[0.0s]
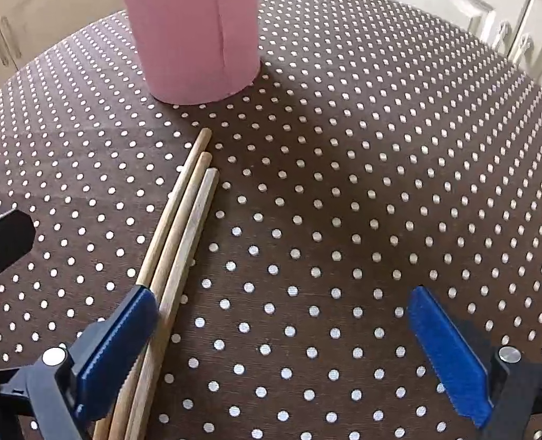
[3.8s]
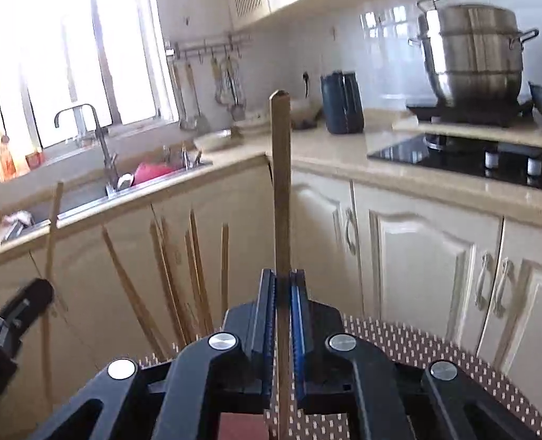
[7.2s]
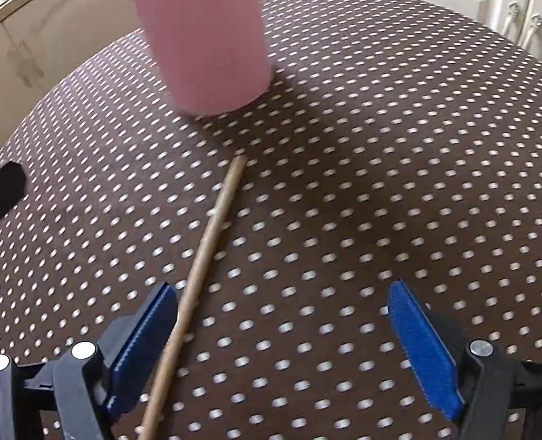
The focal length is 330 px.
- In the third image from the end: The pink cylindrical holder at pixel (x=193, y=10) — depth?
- 136 mm
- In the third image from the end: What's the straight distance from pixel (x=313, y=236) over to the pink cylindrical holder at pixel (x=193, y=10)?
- 127 mm
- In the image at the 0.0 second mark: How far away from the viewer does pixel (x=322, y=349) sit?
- 116 mm
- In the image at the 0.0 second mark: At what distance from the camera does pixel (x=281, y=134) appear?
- 173 mm
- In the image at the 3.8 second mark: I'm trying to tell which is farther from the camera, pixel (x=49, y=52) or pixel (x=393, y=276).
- pixel (x=49, y=52)
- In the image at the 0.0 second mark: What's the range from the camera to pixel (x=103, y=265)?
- 135 mm
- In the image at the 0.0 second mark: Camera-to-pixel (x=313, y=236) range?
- 142 mm
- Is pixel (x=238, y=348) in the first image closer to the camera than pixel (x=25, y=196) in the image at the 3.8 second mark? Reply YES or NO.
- YES
